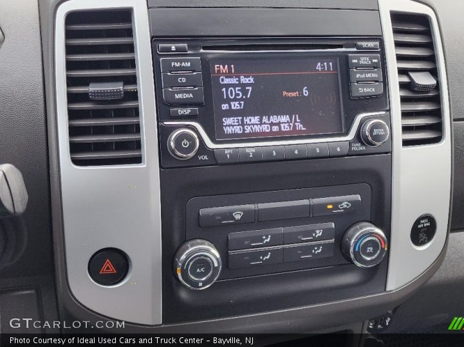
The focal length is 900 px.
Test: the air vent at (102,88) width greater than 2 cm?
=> yes
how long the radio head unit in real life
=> My estimate is 17.9 cm.
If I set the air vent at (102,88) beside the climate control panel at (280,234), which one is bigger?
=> Larger one: the climate control panel.
